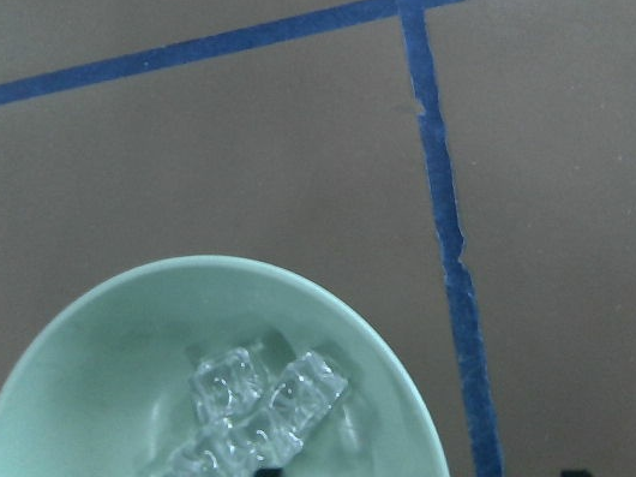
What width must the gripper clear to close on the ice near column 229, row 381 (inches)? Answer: 1.0
